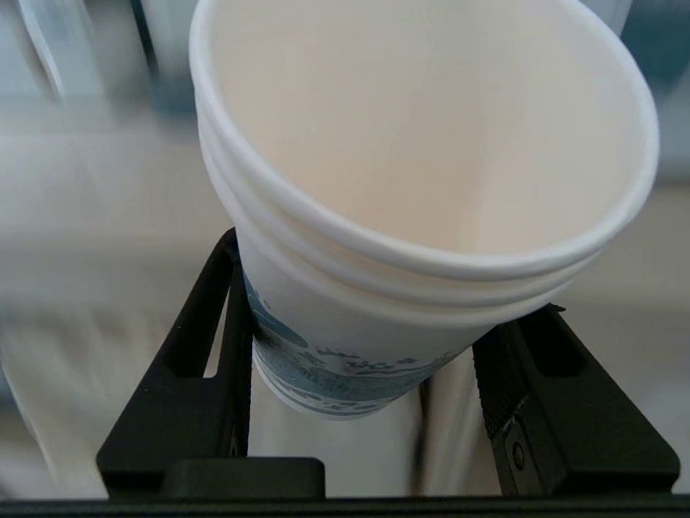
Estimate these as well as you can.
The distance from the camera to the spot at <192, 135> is 518 mm.
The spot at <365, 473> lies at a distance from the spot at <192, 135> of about 513 mm.
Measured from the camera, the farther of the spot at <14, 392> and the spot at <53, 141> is the spot at <14, 392>.
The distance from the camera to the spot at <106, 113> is 572 mm.
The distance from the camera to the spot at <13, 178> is 454 mm.
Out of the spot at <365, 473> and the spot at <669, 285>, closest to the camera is the spot at <669, 285>.
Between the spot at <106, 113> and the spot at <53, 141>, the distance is 81 mm.
